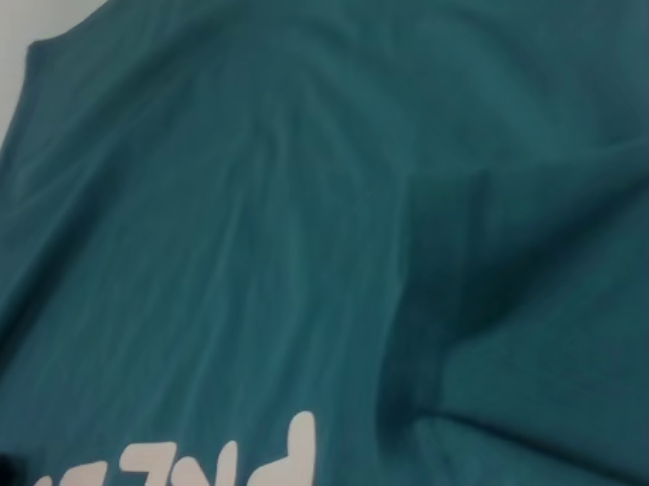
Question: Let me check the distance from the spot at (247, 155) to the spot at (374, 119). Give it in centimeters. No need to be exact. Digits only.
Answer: 8

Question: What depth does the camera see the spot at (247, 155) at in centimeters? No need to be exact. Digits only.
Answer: 44

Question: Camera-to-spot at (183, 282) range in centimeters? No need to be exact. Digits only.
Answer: 41

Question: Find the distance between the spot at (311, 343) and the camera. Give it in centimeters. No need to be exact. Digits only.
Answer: 33

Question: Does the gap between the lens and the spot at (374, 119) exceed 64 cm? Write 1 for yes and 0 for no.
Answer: 0

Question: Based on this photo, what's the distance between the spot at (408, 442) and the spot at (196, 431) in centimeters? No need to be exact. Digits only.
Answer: 11

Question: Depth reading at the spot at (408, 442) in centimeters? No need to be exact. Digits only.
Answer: 27

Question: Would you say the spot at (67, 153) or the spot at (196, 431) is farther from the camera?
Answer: spot at (67, 153)

